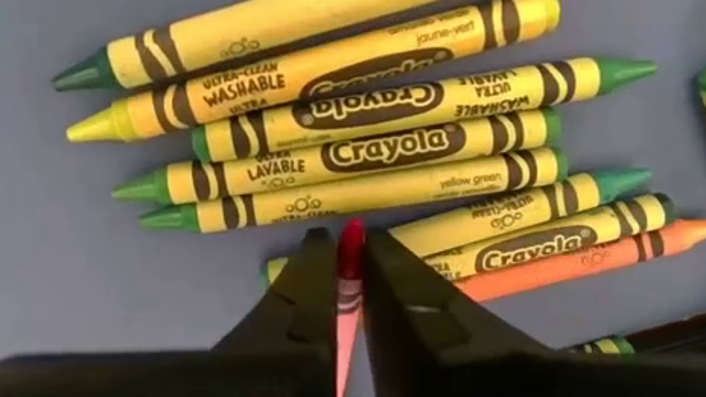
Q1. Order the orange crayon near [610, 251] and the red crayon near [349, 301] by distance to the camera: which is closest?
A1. The red crayon is closer to the camera.

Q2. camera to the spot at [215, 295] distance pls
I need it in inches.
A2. Its depth is about 5 inches.

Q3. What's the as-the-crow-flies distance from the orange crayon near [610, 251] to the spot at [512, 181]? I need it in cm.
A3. approx 4 centimetres

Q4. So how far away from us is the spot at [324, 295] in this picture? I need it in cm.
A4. I'd say 7 centimetres.

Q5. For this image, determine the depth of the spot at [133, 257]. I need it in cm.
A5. Somewhere near 11 centimetres.

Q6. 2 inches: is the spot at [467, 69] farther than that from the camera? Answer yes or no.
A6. Yes

